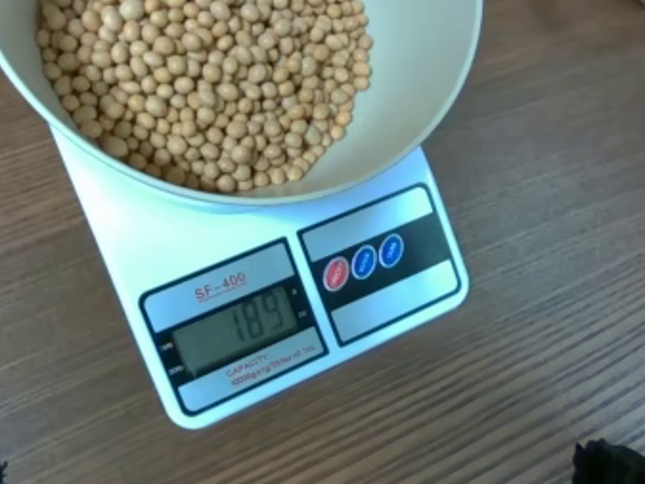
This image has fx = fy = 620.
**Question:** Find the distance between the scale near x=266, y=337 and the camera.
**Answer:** 26.7 centimeters.

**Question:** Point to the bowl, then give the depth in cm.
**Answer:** x=441, y=22, 23.2 centimeters

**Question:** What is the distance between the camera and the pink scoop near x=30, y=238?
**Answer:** No pink scoop in view.

